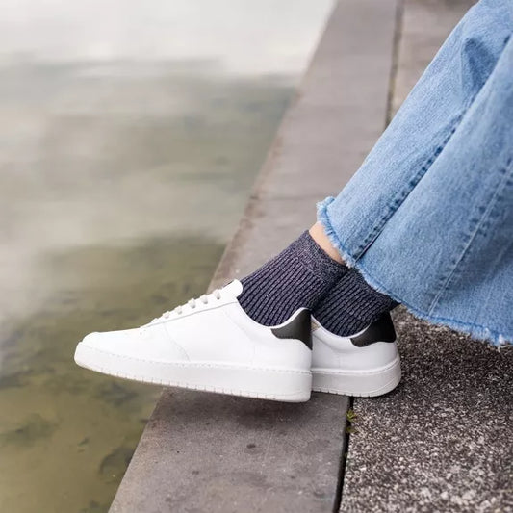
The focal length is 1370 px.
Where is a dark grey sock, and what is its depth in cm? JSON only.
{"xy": [290, 282], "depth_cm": 160.4}
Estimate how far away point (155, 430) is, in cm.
159.4
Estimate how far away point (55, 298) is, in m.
2.126
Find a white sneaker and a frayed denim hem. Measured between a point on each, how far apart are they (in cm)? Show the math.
White sneaker: pixel (210, 349), depth: about 158.8 cm
Frayed denim hem: pixel (413, 310), depth: about 152.9 cm
Gap across the image: about 23.3 cm
Depth gap = 158.8 - 152.9 = 5.9 cm
Distance = sqrt(gap across the image^2 + depth gap^2) = sqrt(23.3^2 + 5.9^2) = 24.0 cm
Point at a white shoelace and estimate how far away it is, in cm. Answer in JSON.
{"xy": [191, 304], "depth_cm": 161.8}
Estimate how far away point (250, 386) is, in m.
1.583
